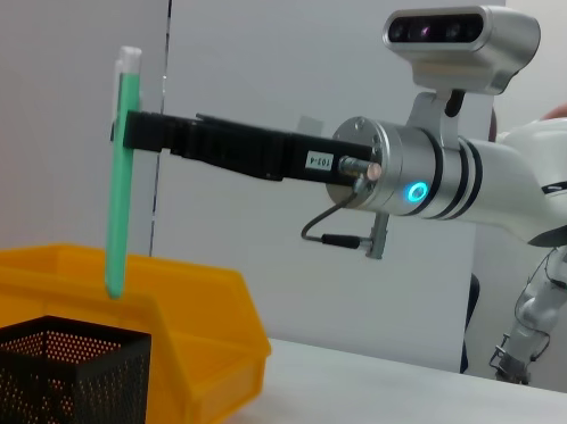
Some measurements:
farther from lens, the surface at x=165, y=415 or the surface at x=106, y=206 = the surface at x=106, y=206
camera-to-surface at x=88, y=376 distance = 325 mm
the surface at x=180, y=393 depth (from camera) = 435 mm
